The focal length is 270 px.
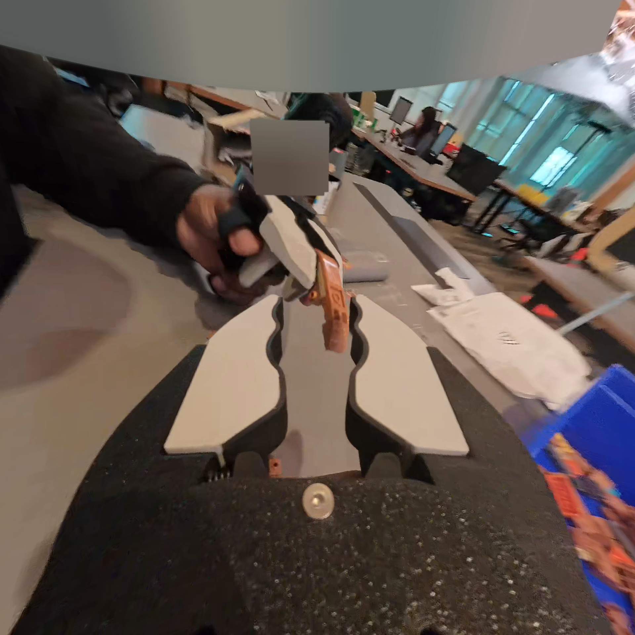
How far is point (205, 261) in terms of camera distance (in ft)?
0.832

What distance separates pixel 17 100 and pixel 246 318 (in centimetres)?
35.8

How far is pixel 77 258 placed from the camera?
26.2cm

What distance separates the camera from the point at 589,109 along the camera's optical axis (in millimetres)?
4995

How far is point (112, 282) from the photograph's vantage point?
25.7 cm

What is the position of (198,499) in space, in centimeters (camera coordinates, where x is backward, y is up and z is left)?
(-4.9, -3.4, 2.2)

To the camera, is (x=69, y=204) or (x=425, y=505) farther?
(x=69, y=204)

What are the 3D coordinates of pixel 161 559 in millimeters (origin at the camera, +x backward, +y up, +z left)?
(-42, -38, 25)

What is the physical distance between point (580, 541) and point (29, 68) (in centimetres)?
65.6

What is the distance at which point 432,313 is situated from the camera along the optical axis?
42.5 cm

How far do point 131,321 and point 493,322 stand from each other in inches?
19.23

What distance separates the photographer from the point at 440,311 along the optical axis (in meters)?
0.431

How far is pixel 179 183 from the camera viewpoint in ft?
0.862

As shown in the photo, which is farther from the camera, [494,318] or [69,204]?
[494,318]

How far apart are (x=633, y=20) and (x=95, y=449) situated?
7.551 m

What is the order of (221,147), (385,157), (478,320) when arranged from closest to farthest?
(478,320) → (221,147) → (385,157)

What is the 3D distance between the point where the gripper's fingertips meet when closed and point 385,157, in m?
3.203

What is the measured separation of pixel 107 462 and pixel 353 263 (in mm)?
358

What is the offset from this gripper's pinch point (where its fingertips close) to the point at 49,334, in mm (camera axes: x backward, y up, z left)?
(-59, -23, 204)

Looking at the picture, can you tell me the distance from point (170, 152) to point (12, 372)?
0.488 meters

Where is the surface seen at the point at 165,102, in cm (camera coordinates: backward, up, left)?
(-181.6, 146.6, 103.6)

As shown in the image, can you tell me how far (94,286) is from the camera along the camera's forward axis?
246 mm

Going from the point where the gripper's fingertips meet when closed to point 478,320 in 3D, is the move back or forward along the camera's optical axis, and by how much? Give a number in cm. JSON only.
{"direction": "forward", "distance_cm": 28.3}

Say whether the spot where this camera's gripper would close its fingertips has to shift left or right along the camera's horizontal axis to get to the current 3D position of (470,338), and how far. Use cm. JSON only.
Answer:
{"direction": "right", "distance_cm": 22.7}

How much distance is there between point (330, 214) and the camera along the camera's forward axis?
570 mm

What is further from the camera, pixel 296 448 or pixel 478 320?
pixel 478 320

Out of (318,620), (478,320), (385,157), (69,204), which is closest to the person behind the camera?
(318,620)
